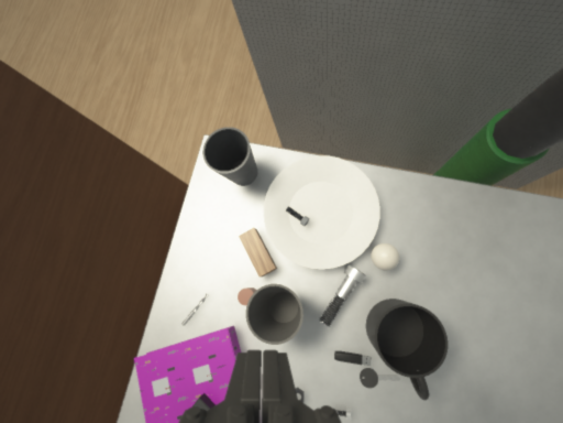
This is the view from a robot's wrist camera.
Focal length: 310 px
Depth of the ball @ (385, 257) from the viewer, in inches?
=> Seen from the camera, the ball @ (385, 257) lies at a depth of 17.5 inches.
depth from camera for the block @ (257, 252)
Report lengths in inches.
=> Seen from the camera, the block @ (257, 252) lies at a depth of 19.2 inches.
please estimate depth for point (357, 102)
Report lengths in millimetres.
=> In camera coordinates, point (357, 102) has a depth of 814 millimetres.
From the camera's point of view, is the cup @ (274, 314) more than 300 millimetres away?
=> Yes.
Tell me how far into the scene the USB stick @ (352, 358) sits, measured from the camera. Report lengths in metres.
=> In this image, the depth of the USB stick @ (352, 358) is roughly 0.451 metres.
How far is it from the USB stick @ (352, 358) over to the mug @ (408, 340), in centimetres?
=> A string stretched from the USB stick @ (352, 358) to the mug @ (408, 340) would measure 8.4 centimetres.
